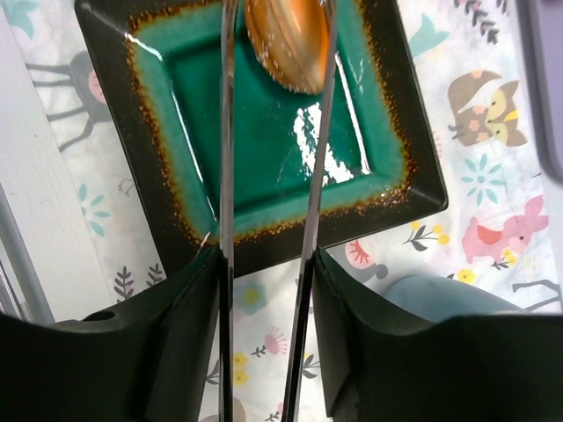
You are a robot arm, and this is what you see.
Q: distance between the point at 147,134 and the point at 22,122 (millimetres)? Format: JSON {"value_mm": 95}
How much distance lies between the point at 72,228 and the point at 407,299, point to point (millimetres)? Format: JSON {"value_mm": 250}
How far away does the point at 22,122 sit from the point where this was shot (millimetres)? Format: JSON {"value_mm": 245}
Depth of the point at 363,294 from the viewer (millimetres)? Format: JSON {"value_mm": 93}
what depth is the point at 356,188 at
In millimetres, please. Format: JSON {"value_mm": 252}
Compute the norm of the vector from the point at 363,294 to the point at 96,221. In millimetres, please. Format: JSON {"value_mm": 229}
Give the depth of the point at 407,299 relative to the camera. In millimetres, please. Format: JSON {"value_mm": 240}
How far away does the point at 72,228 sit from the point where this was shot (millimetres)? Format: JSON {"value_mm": 255}
